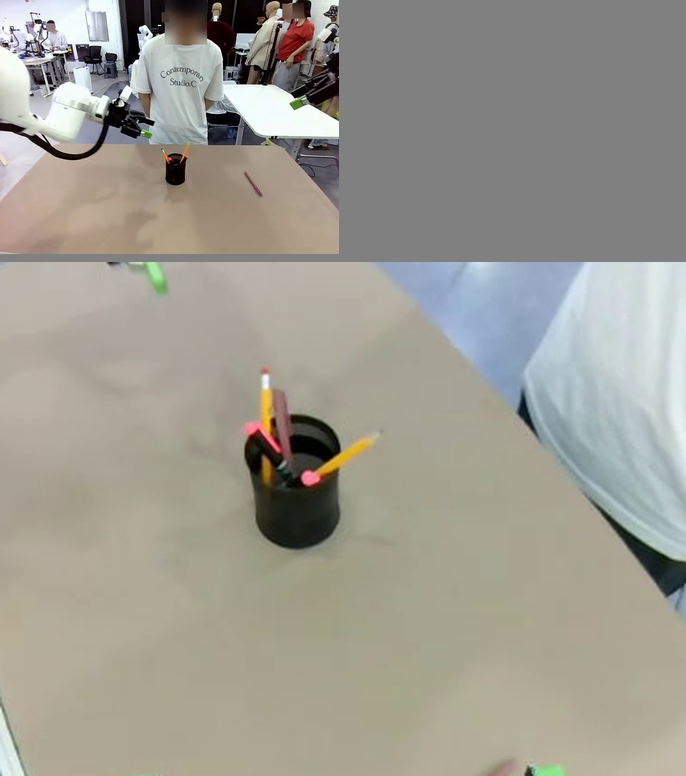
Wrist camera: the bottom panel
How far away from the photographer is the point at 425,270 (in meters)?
2.383

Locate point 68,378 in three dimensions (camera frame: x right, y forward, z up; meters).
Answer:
(-0.328, 0.752, 0.177)

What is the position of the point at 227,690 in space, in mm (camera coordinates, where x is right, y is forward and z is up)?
(-100, 554, -146)

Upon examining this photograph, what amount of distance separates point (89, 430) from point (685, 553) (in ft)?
2.425

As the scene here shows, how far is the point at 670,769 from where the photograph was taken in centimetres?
51.4

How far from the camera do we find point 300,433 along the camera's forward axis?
595 millimetres

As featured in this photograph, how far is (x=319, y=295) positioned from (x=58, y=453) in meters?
0.377

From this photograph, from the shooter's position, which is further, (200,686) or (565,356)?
(565,356)

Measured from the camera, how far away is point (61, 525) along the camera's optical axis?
642mm

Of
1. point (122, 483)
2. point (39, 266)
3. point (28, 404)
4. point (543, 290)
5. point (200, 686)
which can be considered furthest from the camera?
point (543, 290)

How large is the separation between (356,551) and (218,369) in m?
0.288

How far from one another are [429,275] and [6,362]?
6.198 ft

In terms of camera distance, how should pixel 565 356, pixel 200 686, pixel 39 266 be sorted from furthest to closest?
pixel 39 266 > pixel 565 356 > pixel 200 686

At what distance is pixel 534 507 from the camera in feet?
2.157

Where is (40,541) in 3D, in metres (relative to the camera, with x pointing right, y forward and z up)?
(-0.305, 0.632, -0.017)

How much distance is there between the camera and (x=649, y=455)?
0.715 metres

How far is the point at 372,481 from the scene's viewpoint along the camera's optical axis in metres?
0.671

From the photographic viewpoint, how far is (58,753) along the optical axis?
0.519 metres

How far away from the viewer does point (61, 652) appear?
57.0 centimetres

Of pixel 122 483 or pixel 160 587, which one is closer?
pixel 160 587

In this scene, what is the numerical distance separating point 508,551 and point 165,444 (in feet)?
1.220

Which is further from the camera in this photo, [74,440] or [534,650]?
[74,440]

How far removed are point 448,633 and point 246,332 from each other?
440mm
